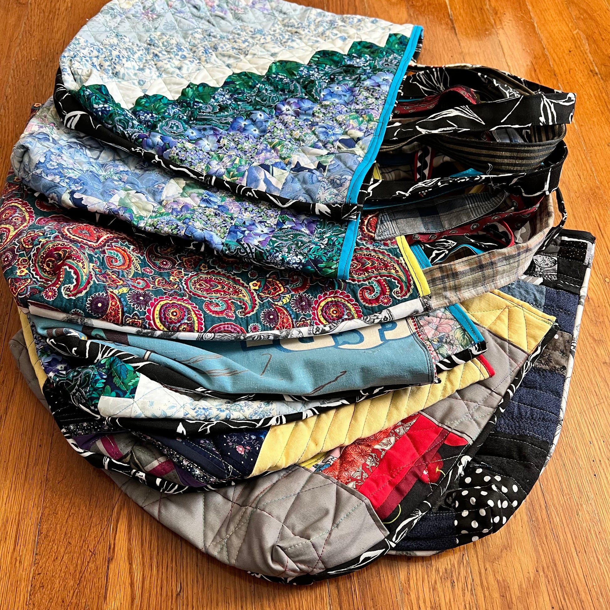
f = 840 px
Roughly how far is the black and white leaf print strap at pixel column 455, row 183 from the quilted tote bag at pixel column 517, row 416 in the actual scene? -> 216 mm
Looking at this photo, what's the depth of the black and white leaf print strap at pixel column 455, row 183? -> 766 mm
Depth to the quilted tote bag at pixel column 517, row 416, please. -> 735 mm
